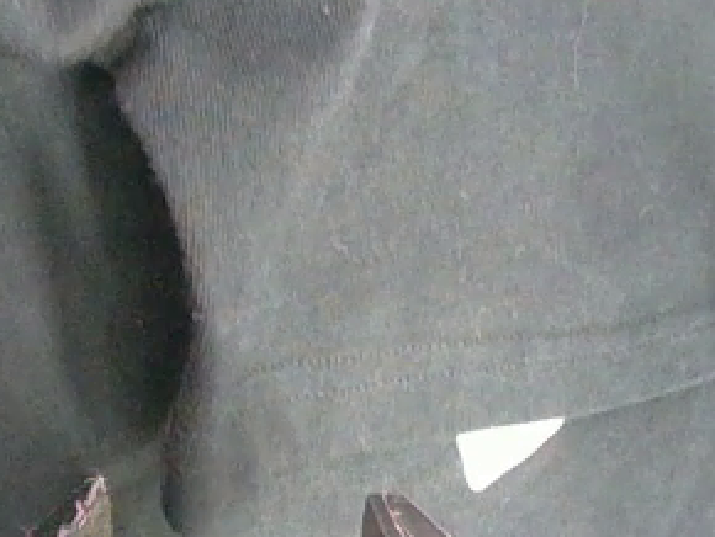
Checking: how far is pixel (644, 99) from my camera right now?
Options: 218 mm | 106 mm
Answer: 218 mm
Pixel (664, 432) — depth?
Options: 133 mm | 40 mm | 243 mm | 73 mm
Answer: 243 mm
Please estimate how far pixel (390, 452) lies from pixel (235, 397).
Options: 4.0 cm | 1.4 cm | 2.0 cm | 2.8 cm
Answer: 4.0 cm
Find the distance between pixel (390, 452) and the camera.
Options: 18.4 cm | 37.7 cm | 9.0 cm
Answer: 18.4 cm
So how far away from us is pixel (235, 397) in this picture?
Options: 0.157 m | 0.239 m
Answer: 0.157 m
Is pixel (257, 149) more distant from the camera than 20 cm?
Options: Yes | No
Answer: No
